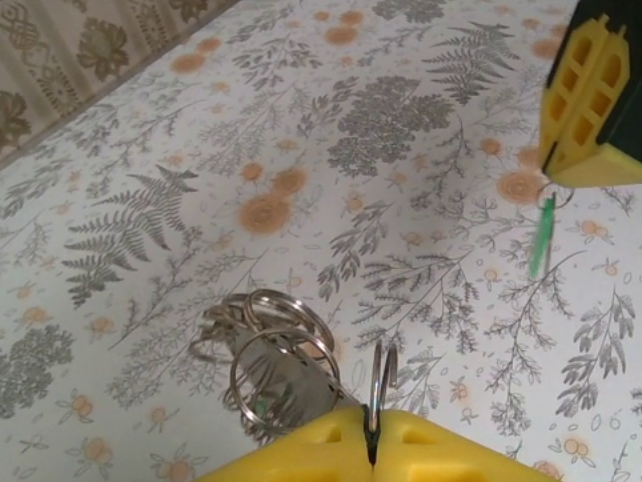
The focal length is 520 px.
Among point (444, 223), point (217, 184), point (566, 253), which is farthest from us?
point (217, 184)

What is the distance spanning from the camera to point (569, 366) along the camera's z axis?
1.082ft

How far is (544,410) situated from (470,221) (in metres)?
0.161

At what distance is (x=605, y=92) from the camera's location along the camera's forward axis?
175 mm

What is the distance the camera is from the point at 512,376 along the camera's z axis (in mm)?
332

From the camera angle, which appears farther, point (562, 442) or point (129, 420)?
point (129, 420)

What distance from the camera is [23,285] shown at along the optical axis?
1.439 feet

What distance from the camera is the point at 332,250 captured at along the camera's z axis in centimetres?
41.7

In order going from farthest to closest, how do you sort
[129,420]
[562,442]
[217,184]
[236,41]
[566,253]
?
[236,41] > [217,184] > [566,253] > [129,420] > [562,442]

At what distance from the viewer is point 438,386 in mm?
335

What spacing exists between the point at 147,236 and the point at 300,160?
0.151 metres

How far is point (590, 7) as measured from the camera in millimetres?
184

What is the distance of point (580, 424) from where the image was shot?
30.7cm

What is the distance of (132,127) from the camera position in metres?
0.553

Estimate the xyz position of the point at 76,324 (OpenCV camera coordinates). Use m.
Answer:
(-0.185, 0.063, 0.407)

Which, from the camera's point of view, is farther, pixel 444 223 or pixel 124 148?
pixel 124 148

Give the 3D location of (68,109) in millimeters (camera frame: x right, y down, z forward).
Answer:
(-285, -149, 611)

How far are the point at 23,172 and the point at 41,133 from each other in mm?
77

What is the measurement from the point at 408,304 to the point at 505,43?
36.0 centimetres

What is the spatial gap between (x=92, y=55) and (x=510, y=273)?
52.0cm

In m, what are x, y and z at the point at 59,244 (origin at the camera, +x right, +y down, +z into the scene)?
(-0.224, 0.003, 0.461)

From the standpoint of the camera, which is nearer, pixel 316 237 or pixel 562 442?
pixel 562 442

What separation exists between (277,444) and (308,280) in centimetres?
32.5
